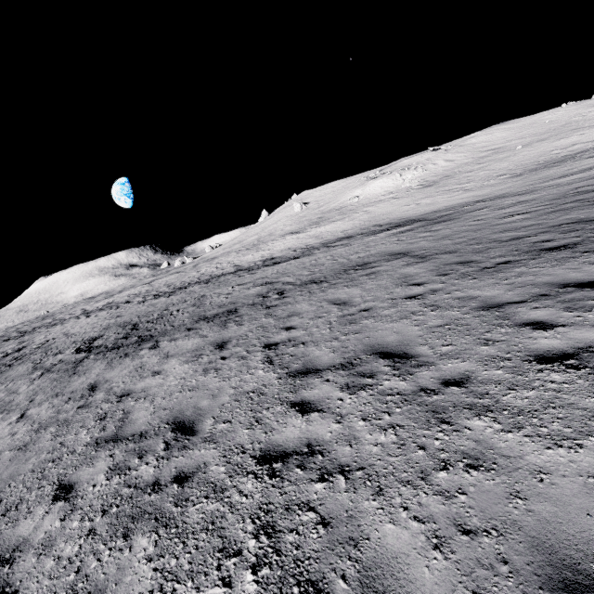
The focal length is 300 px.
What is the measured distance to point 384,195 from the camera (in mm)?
44625

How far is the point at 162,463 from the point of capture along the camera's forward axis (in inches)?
184

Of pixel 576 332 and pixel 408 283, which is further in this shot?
pixel 408 283

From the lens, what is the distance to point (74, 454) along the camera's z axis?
19.1 feet

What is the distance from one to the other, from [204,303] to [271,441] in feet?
48.4

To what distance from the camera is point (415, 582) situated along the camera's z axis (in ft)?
7.51

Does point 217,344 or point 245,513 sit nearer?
point 245,513

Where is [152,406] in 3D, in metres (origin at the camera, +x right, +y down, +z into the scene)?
(-3.26, 2.49, 6.71)

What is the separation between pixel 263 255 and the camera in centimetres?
3619

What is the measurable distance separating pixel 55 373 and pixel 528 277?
17.3m

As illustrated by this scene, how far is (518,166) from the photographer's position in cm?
3222

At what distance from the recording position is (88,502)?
4355mm

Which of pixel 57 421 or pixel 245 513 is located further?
pixel 57 421

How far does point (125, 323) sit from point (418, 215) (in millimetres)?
24618

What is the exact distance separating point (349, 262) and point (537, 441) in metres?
13.2

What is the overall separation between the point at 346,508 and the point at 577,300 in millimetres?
5501

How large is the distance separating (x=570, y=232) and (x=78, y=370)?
18.2 meters

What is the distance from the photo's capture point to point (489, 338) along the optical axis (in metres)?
5.07

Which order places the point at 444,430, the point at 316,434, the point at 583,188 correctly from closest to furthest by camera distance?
the point at 444,430 < the point at 316,434 < the point at 583,188

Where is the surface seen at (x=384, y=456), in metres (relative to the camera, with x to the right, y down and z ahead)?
(1.03, 1.86, 3.48)

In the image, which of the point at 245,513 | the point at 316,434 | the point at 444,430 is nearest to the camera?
the point at 245,513

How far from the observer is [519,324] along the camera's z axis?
17.0 ft

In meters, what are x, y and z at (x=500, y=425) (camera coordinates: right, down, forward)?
(2.31, 1.46, 3.37)
